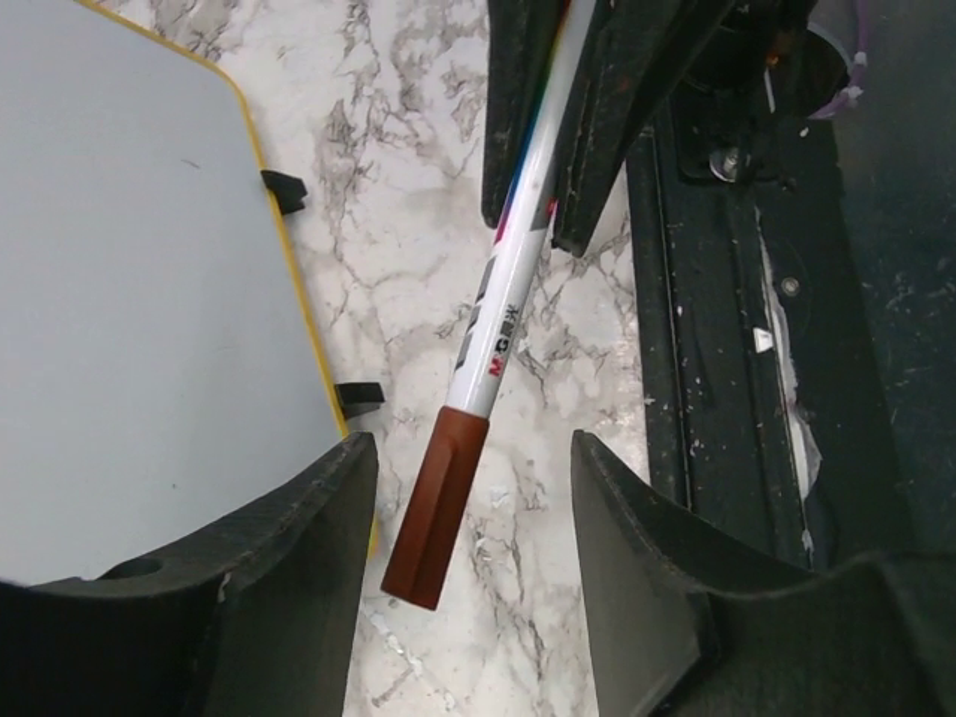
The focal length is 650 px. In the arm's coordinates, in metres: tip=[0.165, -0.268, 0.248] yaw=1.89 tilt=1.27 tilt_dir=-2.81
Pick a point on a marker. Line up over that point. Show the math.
Marker: at (447, 474)
Where the gripper would land: (471, 448)
Offset right in the picture ≈ -0.003 m
Offset up in the picture ≈ -0.011 m
Picture right, in the arm's axes = (cos(yaw), sin(yaw)) = (cos(1.89), sin(1.89)) = (-0.314, 0.949)
Picture up, in the arm's axes = (-sin(yaw), cos(yaw)) = (-0.949, -0.314)
Move = offset right * picture right + offset up * picture up = -0.003 * (-0.314, 0.949) + (-0.011) * (-0.949, -0.314) = (0.011, 0.001) m
Goal = tip + move = (0.165, -0.268) + (0.011, 0.001) = (0.176, -0.267) m
Distance to move = sqrt(0.011^2 + 0.001^2) = 0.011 m
Lined up already (within 0.02 m)? 0.011 < 0.02, so yes
